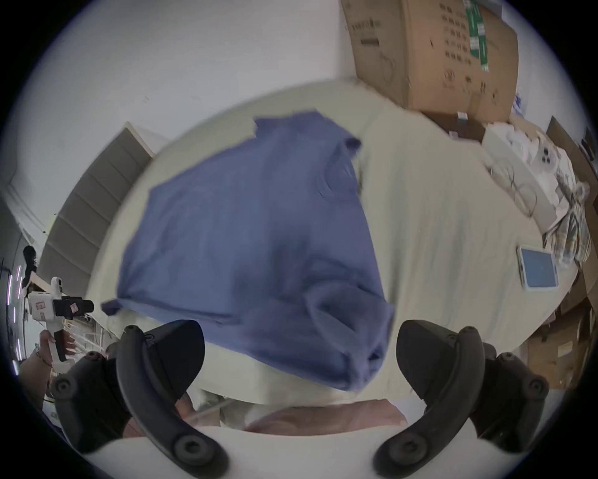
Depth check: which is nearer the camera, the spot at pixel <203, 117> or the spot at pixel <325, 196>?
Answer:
The spot at pixel <325, 196>
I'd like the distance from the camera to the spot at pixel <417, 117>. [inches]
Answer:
13.5 inches
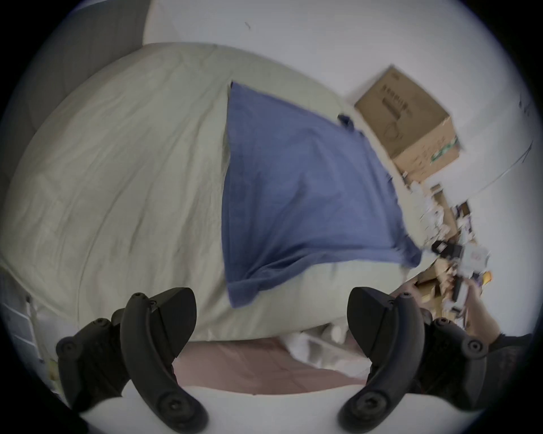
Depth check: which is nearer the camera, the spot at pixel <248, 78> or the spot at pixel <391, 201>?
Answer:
The spot at pixel <248, 78>
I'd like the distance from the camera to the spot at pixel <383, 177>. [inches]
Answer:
19.7 inches
